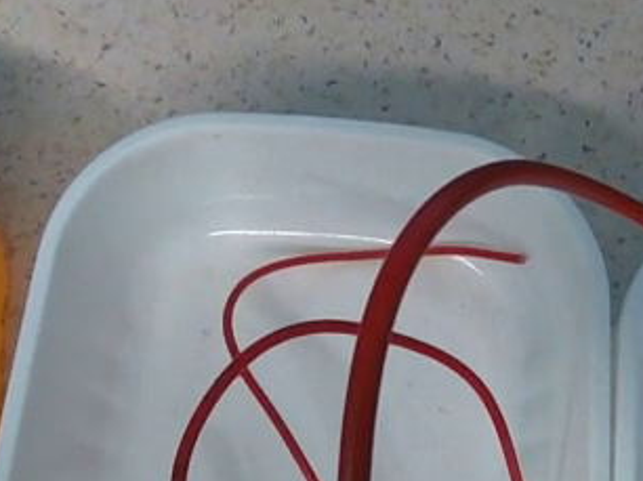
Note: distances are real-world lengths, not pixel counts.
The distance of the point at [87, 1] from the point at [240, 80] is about 7 centimeters.
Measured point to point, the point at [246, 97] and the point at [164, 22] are 5 centimeters apart.
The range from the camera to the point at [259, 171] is 27 centimeters.
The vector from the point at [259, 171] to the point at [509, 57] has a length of 12 centimeters.
